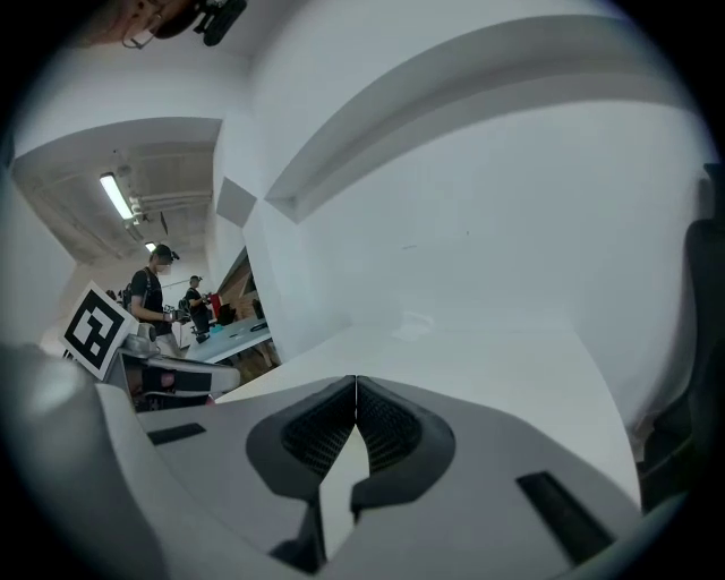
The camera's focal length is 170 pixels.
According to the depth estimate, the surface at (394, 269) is 0.569 meters from the camera.
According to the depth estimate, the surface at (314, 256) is 0.836 meters from the camera.
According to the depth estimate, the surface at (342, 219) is 0.658 meters from the camera.
